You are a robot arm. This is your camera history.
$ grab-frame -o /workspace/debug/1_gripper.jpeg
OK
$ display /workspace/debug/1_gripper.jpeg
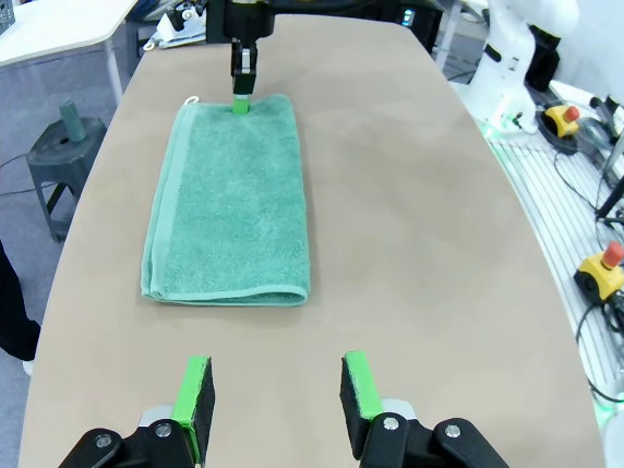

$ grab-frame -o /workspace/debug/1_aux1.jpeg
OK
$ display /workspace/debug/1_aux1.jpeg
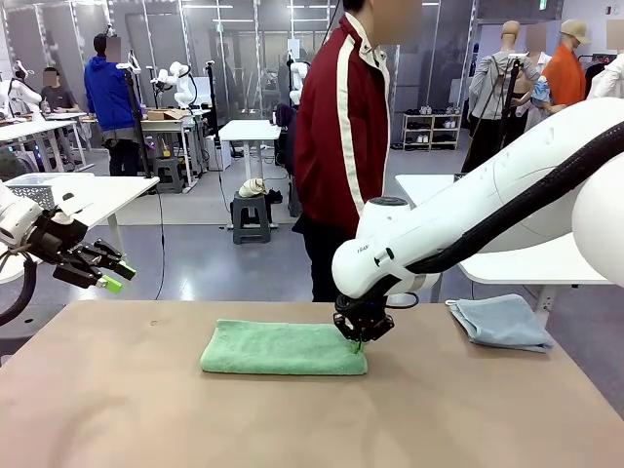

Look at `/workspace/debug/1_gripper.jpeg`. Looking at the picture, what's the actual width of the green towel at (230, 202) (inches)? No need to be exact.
7
